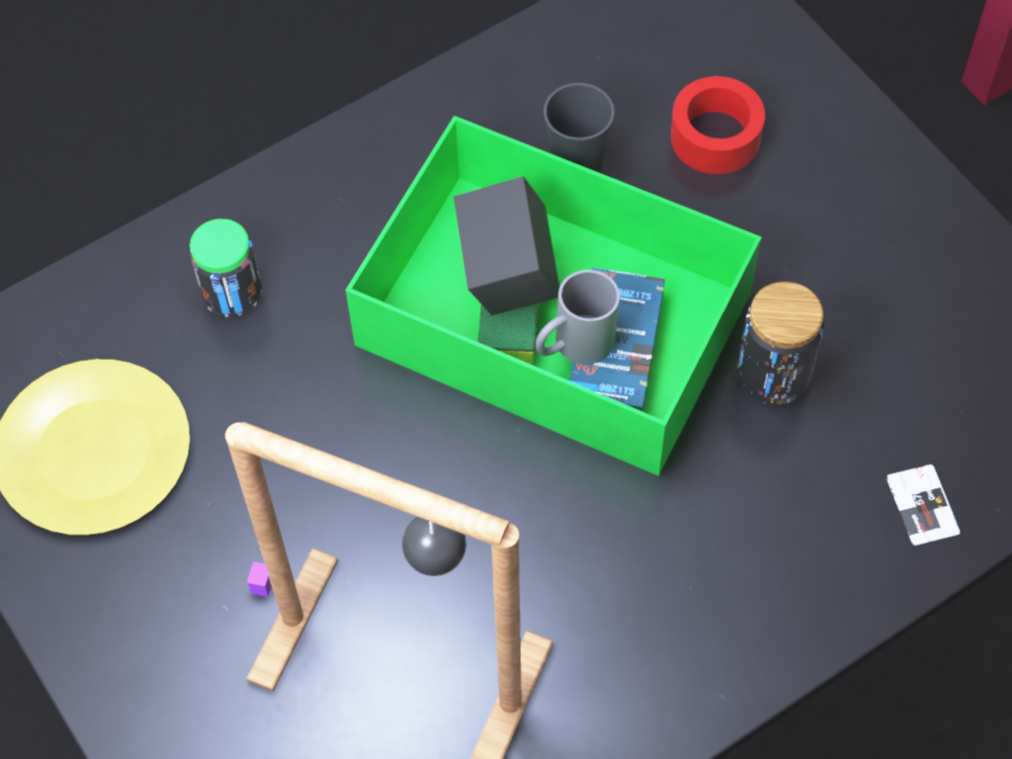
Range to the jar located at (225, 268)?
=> The z-distance from the camera to the jar located at (225, 268) is 2.1 metres.
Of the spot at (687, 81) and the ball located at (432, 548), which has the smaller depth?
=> In the comparison between the spot at (687, 81) and the ball located at (432, 548), the closer to the camera is the ball located at (432, 548).
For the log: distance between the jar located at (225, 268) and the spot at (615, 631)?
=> The real-world distance between the jar located at (225, 268) and the spot at (615, 631) is approximately 0.6 metres.
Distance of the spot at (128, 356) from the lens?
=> The depth of the spot at (128, 356) is 2.2 metres.
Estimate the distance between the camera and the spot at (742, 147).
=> Relative to the camera, the spot at (742, 147) sits at a depth of 2.3 metres.
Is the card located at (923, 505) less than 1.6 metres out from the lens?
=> No
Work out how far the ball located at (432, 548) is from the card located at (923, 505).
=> Measured in 3D, the distance from the ball located at (432, 548) to the card located at (923, 505) is 0.7 metres.
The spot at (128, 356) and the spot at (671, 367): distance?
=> The estimated distance from the spot at (671, 367) to the spot at (128, 356) is 0.6 metres.
